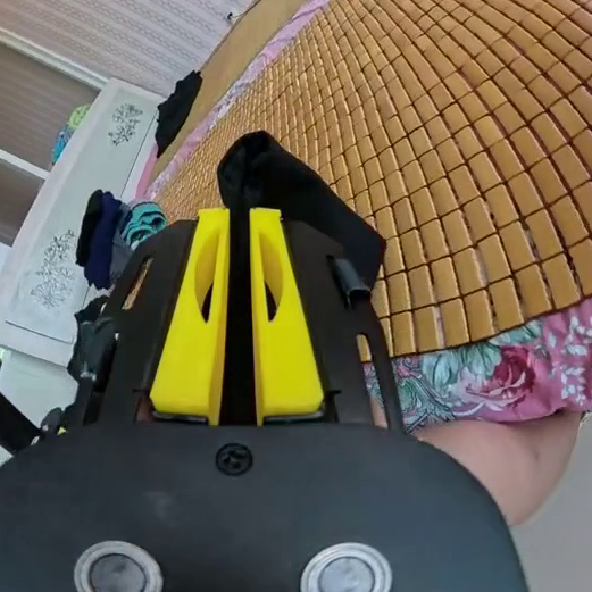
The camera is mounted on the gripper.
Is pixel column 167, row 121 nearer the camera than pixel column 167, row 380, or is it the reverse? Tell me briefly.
Pixel column 167, row 380.
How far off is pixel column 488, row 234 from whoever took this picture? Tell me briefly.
That's 27.5 cm.
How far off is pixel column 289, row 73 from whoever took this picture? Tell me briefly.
Around 67.9 cm.
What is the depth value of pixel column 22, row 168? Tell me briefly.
Looks like 131.2 cm.
